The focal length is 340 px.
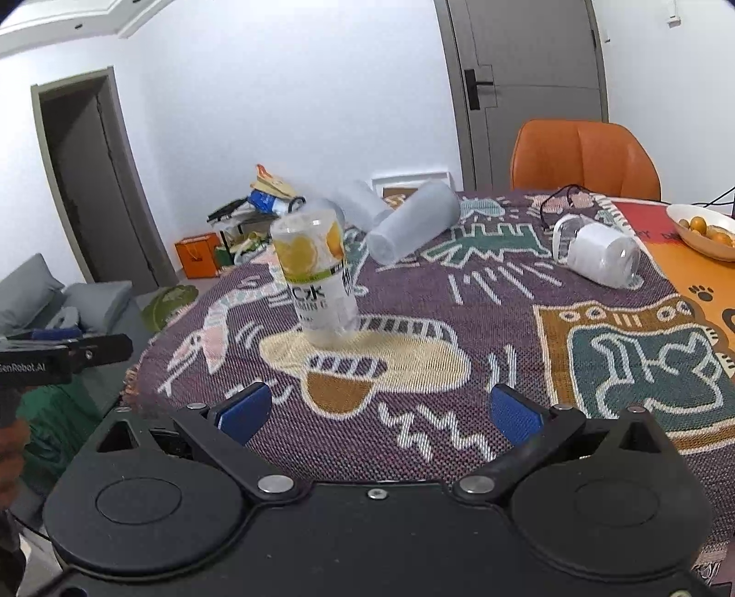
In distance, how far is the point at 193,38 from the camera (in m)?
1.556

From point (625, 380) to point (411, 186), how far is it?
1.801 metres

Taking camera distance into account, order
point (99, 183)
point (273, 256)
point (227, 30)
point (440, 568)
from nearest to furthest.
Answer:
point (440, 568) → point (273, 256) → point (227, 30) → point (99, 183)

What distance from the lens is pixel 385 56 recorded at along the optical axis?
1.507 m

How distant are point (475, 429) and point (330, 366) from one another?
14.9 centimetres

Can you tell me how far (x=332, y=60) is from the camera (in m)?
1.572

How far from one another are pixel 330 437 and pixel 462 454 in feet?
0.326

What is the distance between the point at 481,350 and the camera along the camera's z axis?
0.960ft

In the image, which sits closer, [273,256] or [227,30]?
[273,256]

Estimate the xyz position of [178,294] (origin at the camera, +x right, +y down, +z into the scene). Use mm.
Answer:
(-1555, -86, 2371)

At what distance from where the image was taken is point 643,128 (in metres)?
0.979

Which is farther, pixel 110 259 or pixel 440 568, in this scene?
pixel 110 259

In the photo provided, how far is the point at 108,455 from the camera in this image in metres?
0.052

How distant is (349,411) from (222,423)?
186 millimetres

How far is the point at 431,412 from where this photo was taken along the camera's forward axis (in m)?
0.249

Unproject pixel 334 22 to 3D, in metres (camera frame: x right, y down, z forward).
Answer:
(-0.234, -1.589, 1.432)

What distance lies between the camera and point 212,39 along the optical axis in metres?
1.559
